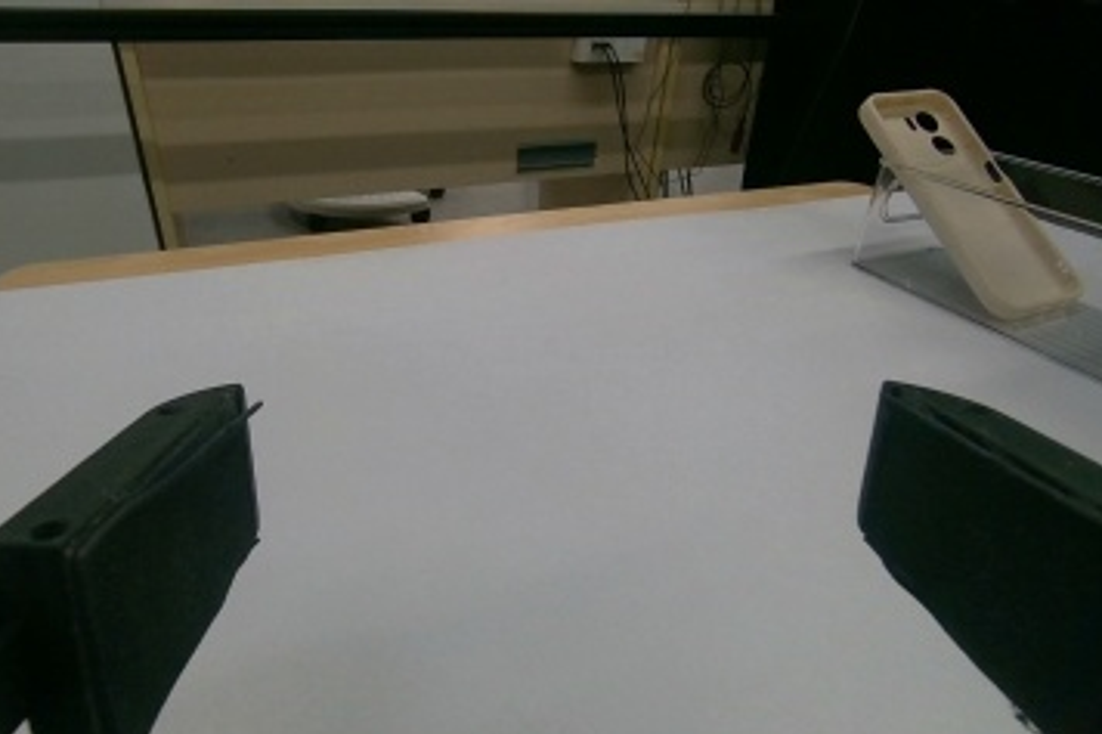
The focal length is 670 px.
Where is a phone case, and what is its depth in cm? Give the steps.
Location: (1023, 280)
Opposite edges: (890, 93), (1044, 311)
Size in pixels = √((1044 - 890)² + (311 - 93)²) = 267 px
Real size ≈ 17.1 cm
Depth = focal length × real size / size in pixels = 670 × 17.1 / 267 = 42.9 cm
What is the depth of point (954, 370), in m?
0.35
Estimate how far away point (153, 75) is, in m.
1.24
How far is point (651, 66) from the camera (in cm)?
158.8
